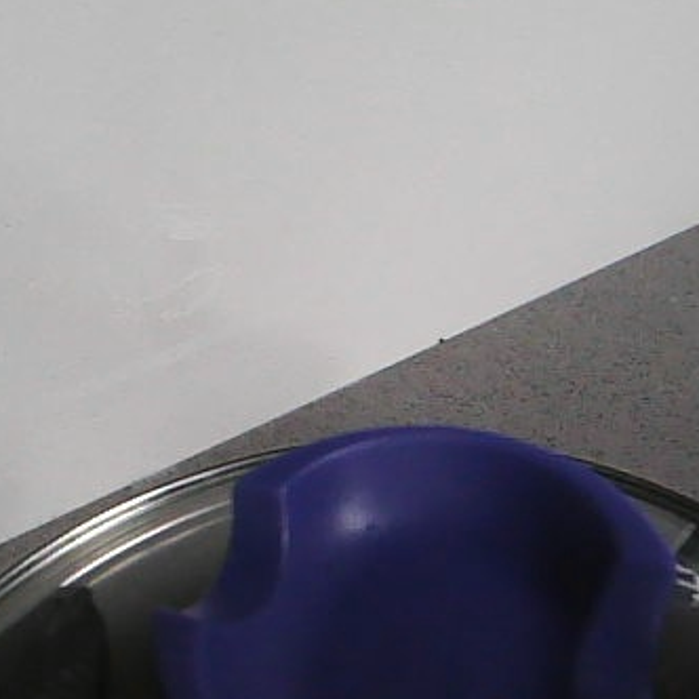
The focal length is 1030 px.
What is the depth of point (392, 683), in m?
0.120
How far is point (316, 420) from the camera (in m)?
0.468
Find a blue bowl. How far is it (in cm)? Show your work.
Position in the image: (415, 660)
Edges: (159, 617), (652, 652)
Span in the image = sqrt((652 - 159)^2 + (652 - 617)^2) = 494 px
Real span: about 5.5 cm
Distance from the camera = focal length * real span / span in the image = 1030 * 5.5 / 494 = 11.5 cm
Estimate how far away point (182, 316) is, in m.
0.410
